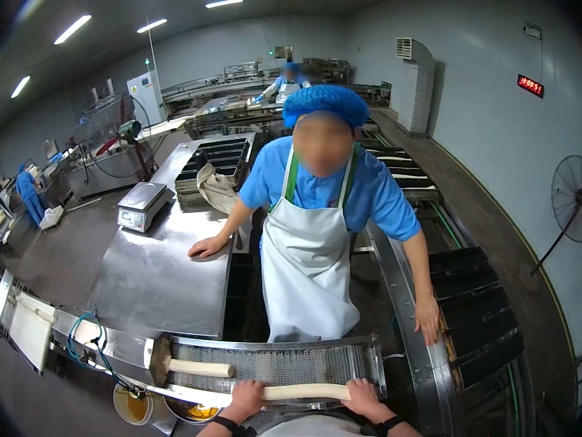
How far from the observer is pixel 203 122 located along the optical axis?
9.320ft

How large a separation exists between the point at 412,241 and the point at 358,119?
1.409ft

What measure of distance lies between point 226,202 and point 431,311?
3.380 feet

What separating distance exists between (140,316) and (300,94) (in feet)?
3.14

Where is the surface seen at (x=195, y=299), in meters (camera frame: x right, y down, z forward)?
(-0.369, 0.308, 0.766)

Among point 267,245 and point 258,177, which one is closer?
point 258,177

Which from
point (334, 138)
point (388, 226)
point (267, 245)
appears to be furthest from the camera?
point (267, 245)

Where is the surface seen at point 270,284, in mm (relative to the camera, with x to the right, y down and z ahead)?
(-86, 273, 898)

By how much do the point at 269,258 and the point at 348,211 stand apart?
1.294 ft

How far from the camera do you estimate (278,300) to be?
865mm

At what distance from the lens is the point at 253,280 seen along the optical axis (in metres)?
1.20

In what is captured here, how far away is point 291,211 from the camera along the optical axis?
719mm

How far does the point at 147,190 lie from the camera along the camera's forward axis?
43.36 inches

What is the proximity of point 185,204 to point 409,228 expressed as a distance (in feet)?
3.83

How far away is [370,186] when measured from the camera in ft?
2.18

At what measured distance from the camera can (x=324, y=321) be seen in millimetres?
821

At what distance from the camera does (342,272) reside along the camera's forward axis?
925mm

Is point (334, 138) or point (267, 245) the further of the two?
point (267, 245)

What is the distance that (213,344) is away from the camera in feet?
2.12

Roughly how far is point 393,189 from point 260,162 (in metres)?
0.45

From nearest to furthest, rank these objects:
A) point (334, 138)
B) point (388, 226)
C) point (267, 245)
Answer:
point (334, 138), point (388, 226), point (267, 245)

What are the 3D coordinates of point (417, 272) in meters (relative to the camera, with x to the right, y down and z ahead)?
(0.418, 0.173, 0.640)
